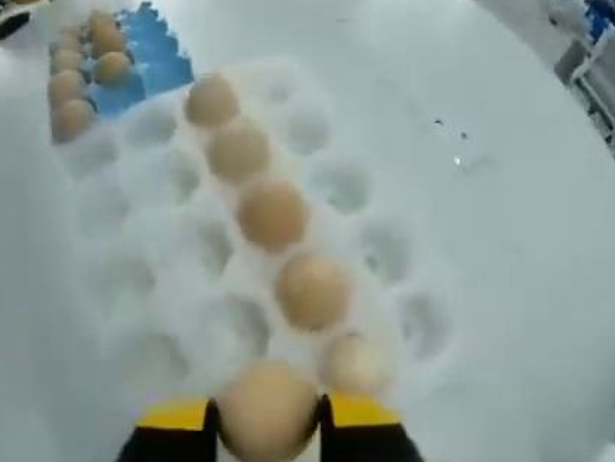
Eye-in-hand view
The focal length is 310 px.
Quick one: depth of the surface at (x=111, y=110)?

215 mm

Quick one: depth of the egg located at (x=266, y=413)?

89 mm

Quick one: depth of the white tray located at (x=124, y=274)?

173 mm

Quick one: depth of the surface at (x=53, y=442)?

125 mm

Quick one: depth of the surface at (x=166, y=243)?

179 mm

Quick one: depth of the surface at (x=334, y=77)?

307 mm

